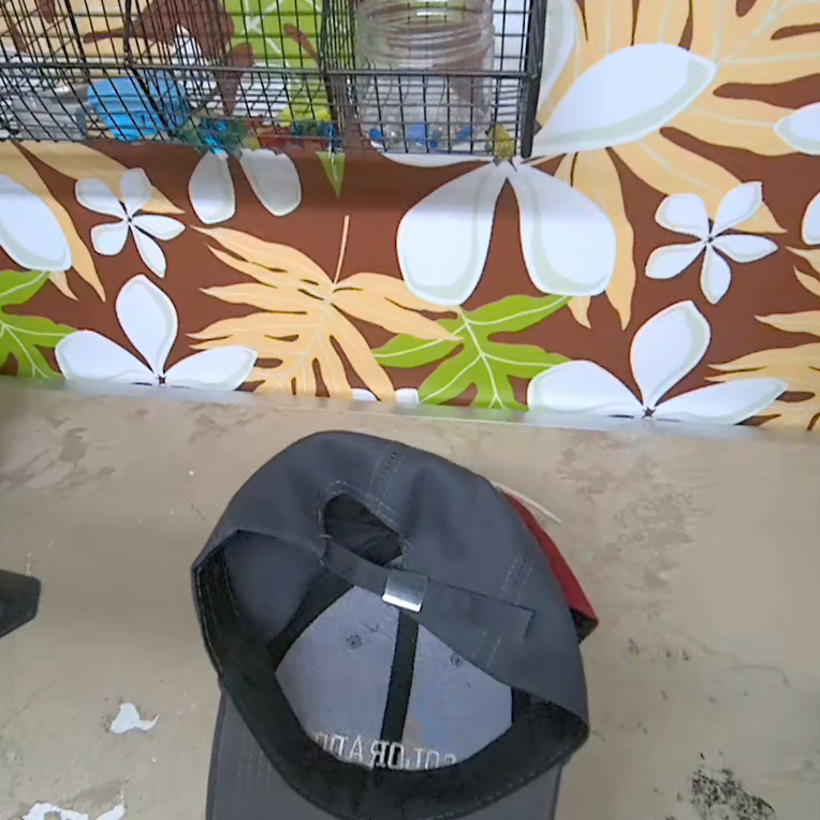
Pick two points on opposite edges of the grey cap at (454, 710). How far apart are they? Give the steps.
Physical size ≈ 17.7 cm
Edge pixels: (216, 722), (585, 704)
Apparent size = √((585 - 216)² + (722 - 704)²) = 369 px
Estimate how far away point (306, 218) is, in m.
0.635
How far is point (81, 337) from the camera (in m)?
0.763
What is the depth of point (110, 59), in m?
0.563
